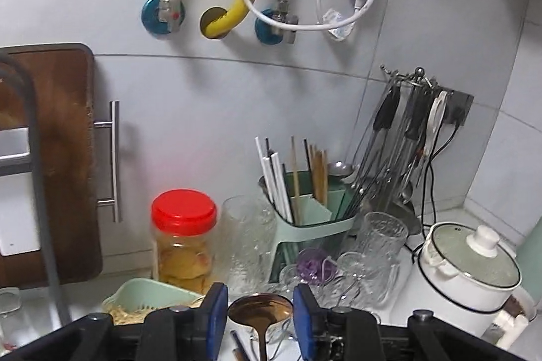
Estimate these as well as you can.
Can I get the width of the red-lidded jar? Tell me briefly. The real width of the red-lidded jar is roughly 8.0 centimeters.
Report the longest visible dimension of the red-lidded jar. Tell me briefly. In the real world, the longest dimension of the red-lidded jar is about 13.9 centimeters.
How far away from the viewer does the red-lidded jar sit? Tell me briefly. In this image, the depth of the red-lidded jar is roughly 47.5 centimeters.
